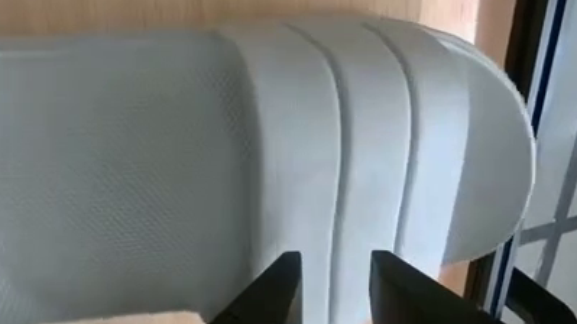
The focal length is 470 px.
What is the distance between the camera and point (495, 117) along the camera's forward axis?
0.18 metres

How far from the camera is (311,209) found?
123 mm

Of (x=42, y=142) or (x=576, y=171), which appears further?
(x=576, y=171)

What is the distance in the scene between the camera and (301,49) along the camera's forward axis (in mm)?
124

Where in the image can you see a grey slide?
[114, 177]

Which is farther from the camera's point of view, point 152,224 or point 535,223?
point 535,223

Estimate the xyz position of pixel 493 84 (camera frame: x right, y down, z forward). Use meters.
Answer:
(0.076, -0.029, 0.175)

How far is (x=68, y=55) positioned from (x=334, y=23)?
0.07 metres

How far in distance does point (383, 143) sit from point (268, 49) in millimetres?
39

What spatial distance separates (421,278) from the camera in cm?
8.8

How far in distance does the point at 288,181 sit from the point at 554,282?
2166mm

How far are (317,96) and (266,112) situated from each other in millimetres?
14

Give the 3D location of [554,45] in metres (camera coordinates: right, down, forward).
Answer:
(0.141, -0.061, 0.249)

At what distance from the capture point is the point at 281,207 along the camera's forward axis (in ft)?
0.40

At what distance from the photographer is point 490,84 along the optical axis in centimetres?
17.5

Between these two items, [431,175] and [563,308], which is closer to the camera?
[431,175]

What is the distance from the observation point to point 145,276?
0.14 meters

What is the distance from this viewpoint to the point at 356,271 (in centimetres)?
13.5
